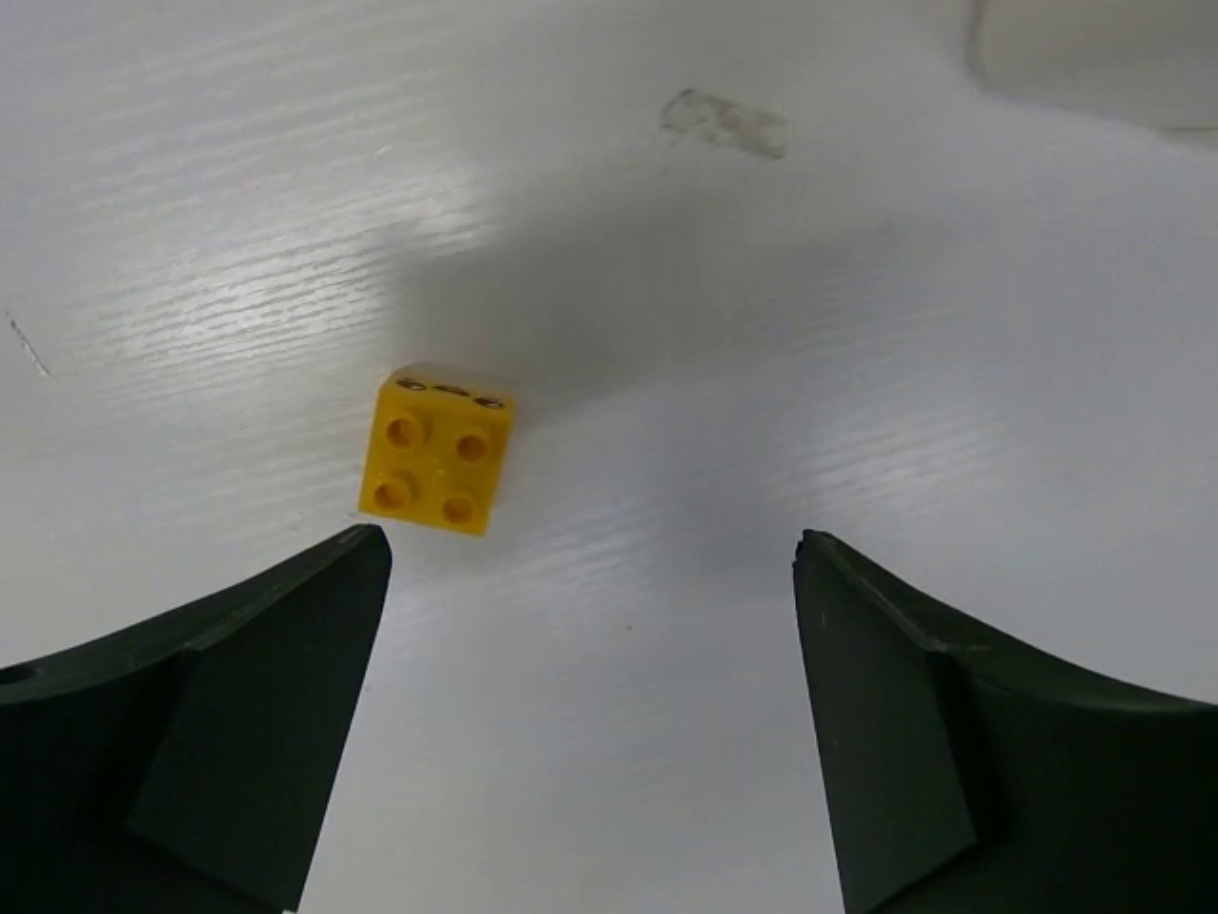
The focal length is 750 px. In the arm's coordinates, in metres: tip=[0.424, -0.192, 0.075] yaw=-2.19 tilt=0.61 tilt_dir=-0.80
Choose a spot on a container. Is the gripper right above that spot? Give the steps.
Container: at (1095, 58)
Going straight down, the gripper lands at: (563, 468)
Offset right in the image ≈ 0.129 m
Offset up in the image ≈ 0.102 m
Image right, in the arm's axes = (cos(yaw), sin(yaw)) = (cos(-2.19), sin(-2.19)) = (-0.580, -0.814)
Image up, in the arm's axes = (-sin(yaw), cos(yaw)) = (0.814, -0.580)
Move = offset right · image right + offset up · image up = 0.129 · (-0.580, -0.814) + 0.102 · (0.814, -0.580) = (0.008, -0.164) m
New position = tip + move = (0.424, -0.192) + (0.008, -0.164) = (0.432, -0.356) m
Distance to move = √(0.008² + (-0.164)²) = 0.164 m
Lined up (within 0.02 m)? 0.164 ≥ 0.02, so no
